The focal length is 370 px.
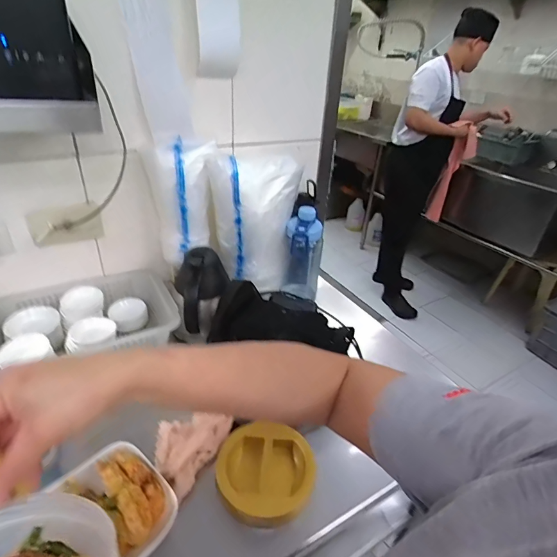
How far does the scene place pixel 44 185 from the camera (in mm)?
661

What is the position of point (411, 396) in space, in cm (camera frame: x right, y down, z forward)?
(10.1, 9.1, 28.3)

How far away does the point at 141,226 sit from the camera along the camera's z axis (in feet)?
2.477

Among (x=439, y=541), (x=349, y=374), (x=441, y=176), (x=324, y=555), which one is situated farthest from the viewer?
(x=441, y=176)

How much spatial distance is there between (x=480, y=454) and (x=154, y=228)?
688 millimetres

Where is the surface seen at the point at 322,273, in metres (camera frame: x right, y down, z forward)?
(0.321, -0.040, 2.697)

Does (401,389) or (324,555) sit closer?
(401,389)

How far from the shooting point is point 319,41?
0.785 meters

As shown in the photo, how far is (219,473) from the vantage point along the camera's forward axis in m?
0.506

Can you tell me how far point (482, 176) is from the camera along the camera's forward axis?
210.1cm

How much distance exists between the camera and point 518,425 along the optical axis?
0.720 feet

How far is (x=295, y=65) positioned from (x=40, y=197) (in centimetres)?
60.6

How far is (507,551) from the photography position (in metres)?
0.182

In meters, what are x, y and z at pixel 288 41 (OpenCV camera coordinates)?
(0.022, -0.533, 0.831)

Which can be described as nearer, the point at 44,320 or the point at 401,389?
the point at 401,389

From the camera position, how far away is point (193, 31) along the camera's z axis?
62.5cm

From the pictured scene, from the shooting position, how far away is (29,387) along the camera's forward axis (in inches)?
9.49

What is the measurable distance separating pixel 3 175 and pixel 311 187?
613 mm

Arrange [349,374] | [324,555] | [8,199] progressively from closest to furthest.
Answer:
[349,374], [8,199], [324,555]

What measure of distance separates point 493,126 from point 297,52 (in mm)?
2130

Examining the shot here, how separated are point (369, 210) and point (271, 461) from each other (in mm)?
2534

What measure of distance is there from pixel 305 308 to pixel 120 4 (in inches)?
23.70

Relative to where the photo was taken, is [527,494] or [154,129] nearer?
[527,494]
